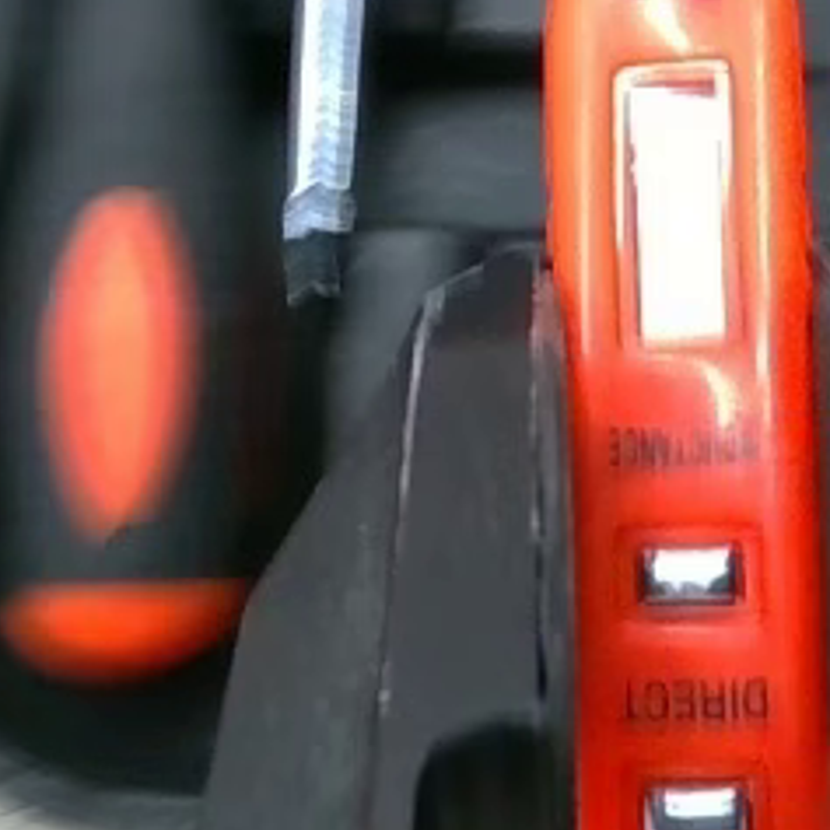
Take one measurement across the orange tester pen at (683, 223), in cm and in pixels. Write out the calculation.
Physical span ~ 1.7 cm
Edge pixels: (553, 230), (808, 218)
Span in the image = sqrt((808 - 553)**2 + (230 - 218)**2) = 255 px
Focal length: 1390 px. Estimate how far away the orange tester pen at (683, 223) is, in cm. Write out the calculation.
Depth = focal length * physical span / span in the image = 1390 * 1.7 / 255 = 9.3 cm
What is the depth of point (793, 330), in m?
0.087
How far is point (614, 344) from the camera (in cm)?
8.6
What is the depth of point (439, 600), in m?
0.062
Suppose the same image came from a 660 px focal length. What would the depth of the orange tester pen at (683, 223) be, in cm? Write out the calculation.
Depth = focal length * physical span / span in the image = 660 * 1.7 / 255 = 4.4 cm
